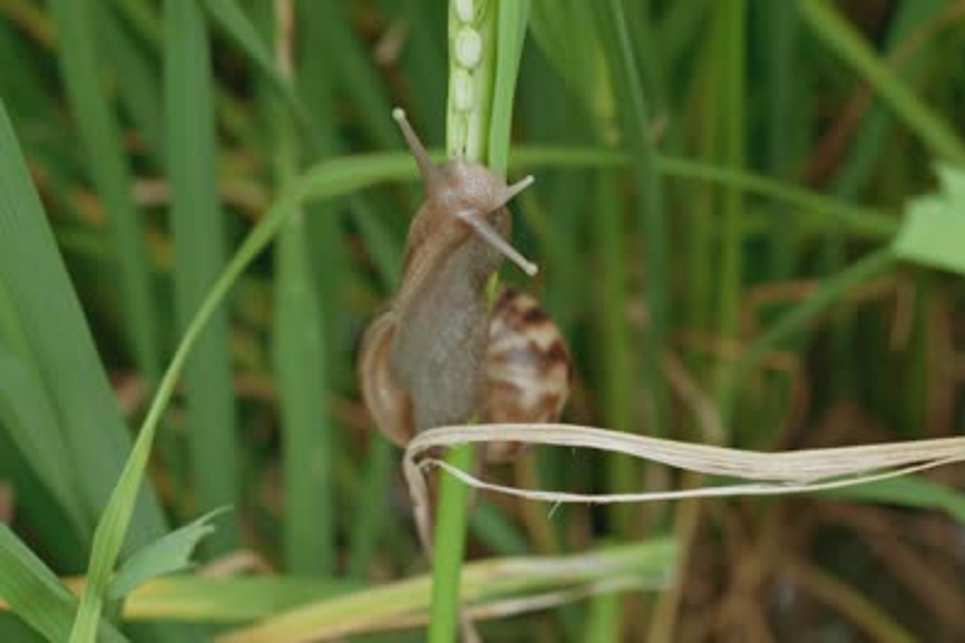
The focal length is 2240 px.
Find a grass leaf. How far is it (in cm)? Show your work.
Location: (162, 556)
Opposite edges: (108, 595), (227, 510)
Size in the image = √((227 − 108)² + (595 − 510)²) = 146 px
Actual size ≈ 2.5 cm
Distance from the camera = focal length × actual size ÷ size in the image = 2240 × 2.5 ÷ 146 = 38.4 cm
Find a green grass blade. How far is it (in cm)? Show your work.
Location: (303, 407)
Opposite edges: (296, 213), (313, 573)
Size in the image = √((313 − 296)² + (573 − 213)²) = 360 px
Actual size ≈ 8.0 cm
Distance from the camera = focal length × actual size ÷ size in the image = 2240 × 8.0 ÷ 360 = 49.8 cm
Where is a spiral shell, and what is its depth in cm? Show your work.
Location: (522, 368)
Opposite edges: (510, 459), (527, 295)
Size in the image = √((527 − 510)² + (459 − 295)²) = 165 px
Actual size ≈ 3.3 cm
Distance from the camera = focal length × actual size ÷ size in the image = 2240 × 3.3 ÷ 165 = 44.8 cm
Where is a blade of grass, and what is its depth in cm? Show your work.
Location: (802, 317)
Opposite edges: (722, 417), (885, 249)
Size in the image = √((885 − 722)² + (417 − 249)²) = 234 px
Actual size ≈ 5.4 cm
Distance from the camera = focal length × actual size ÷ size in the image = 2240 × 5.4 ÷ 234 = 51.7 cm
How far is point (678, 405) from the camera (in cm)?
61.3
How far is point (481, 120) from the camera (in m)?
0.361
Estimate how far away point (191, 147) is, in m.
0.454
